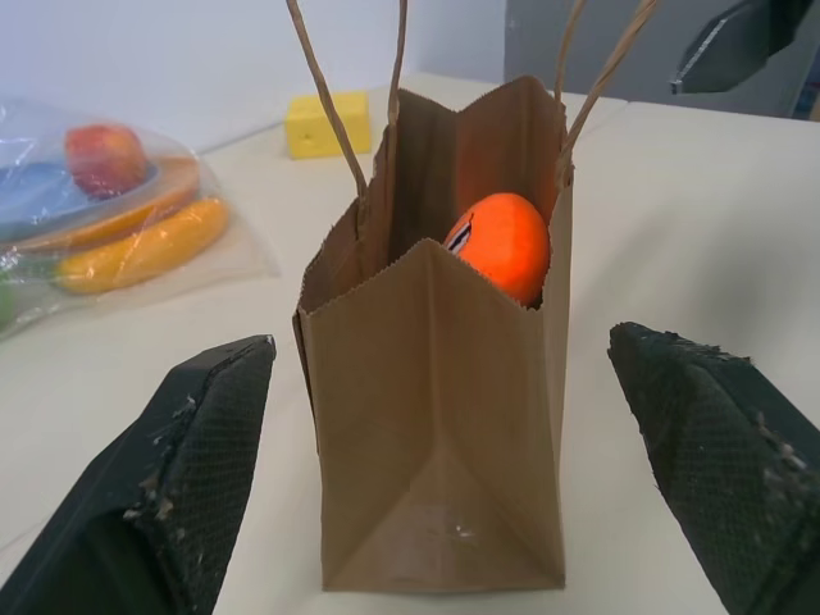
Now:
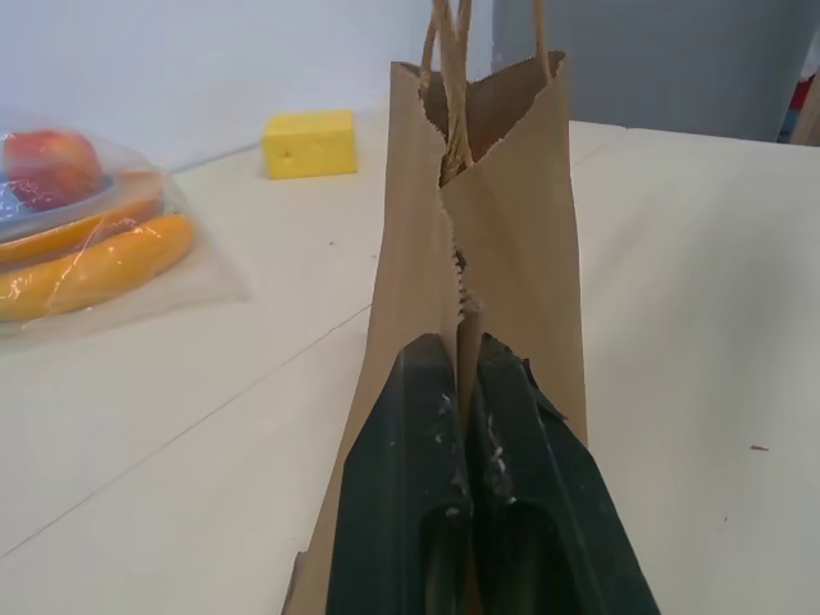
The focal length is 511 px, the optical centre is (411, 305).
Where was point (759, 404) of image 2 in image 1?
hidden
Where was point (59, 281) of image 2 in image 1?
[124, 261]
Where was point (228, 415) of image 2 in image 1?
hidden
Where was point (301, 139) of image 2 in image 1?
[320, 122]
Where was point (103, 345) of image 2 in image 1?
[162, 314]
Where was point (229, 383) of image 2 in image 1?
hidden
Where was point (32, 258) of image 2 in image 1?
[99, 242]
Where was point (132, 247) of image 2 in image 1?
[180, 231]
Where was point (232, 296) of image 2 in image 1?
[265, 272]
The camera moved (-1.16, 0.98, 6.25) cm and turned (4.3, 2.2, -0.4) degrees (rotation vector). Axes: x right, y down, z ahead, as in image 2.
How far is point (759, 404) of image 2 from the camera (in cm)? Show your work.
Match in image 1: hidden, so can't triangulate
Estimated depth ~ 27.0 cm
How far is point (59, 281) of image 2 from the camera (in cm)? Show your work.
Match in image 1: (124, 261)
Lens distortion: small
Corrected for the turn = (124, 261) rotated by (-4.3, -2.2, 0.4) degrees = (99, 297)
Shift in x = 99 - 59 = 40 px
Pixels from centre = 99 - 411 = -312 px
Depth = (focal length * move right - pixels from centre * move ahead) / shift = (511 * (-1.16) - (-312) * 6.25) / 40 = (-592.76 - (-1950)) / 40 = 1357.24 / 40 = 33.9 cm
